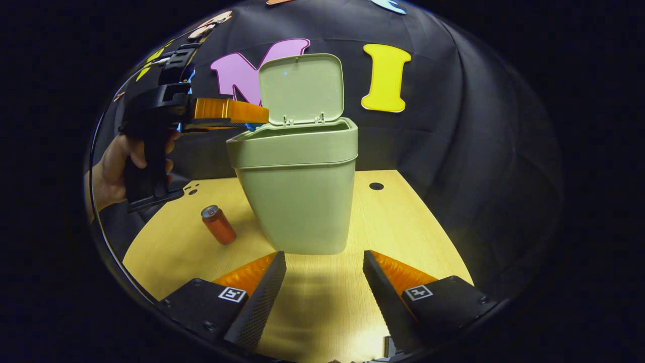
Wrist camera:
Quick one: how much further out is point (213,172) than point (278,207)? Answer in a sentence.
Answer:
Point (213,172) sits deeper in the scene than point (278,207), by 0.419 meters.
Identify the one closer to the camera: point (246,181) or point (288,107). Answer in a sentence.
Answer:
For point (246,181) versus point (288,107), closer to the camera is point (246,181).
What depth would a depth sensor at the camera report for point (406,98)? Answer in a sentence.
Answer:
The distance between the camera and point (406,98) comes out to 0.420 meters.
how far is it point (246,181) to point (406,98)
Answer in a sentence.
Answer:
A string stretched from point (246,181) to point (406,98) would measure 0.557 meters.
Which is the far one, point (305,90) or point (350,308)? Answer in a sentence.
Answer:
Between point (305,90) and point (350,308), the more distant from the lens is point (305,90).
